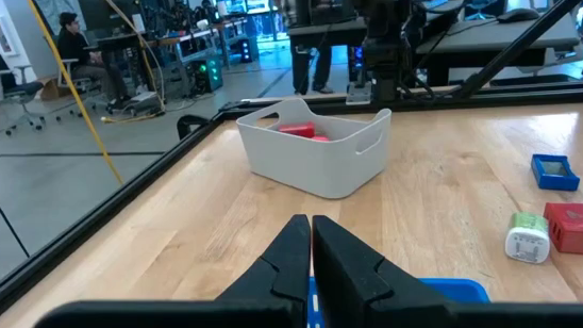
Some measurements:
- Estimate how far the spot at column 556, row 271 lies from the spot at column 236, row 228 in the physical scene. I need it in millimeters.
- The distance is about 308 mm.
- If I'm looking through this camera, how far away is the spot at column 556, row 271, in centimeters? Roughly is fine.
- That's 30 cm.
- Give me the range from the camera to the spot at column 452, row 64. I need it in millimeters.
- Depth: 968 mm.
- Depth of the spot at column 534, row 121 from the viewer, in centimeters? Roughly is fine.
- Looks like 59 cm.
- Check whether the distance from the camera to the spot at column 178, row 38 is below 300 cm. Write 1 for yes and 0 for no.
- 0
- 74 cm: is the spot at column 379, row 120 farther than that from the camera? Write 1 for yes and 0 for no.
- 0
